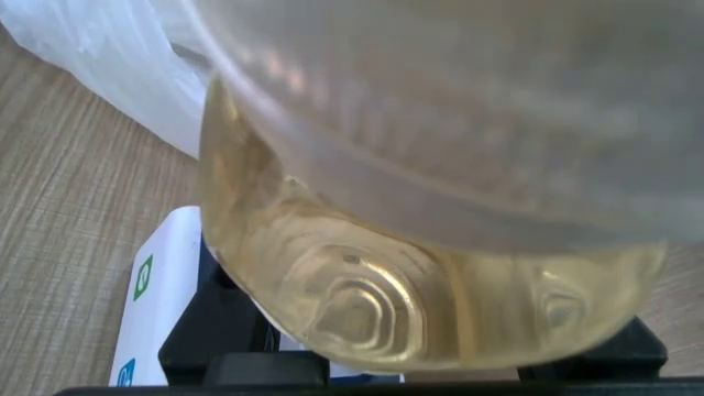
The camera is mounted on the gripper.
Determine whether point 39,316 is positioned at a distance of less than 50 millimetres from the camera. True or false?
False
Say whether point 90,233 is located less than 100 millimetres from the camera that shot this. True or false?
False
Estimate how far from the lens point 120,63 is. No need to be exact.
212 millimetres
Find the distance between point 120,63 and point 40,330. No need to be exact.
155 millimetres
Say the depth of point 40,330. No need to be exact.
128 millimetres
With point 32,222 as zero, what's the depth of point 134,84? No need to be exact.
72 millimetres
